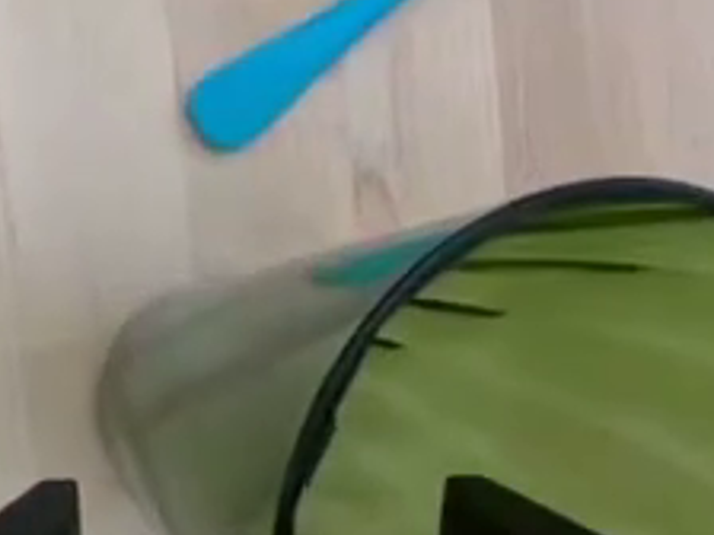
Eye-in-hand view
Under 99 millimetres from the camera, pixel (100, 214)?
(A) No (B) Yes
(A)
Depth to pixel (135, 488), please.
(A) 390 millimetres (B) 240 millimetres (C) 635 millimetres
(B)
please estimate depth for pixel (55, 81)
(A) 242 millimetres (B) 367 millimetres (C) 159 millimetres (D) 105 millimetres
(A)
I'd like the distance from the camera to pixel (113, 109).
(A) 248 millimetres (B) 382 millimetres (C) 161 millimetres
(A)
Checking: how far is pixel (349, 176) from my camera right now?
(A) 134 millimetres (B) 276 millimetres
(B)
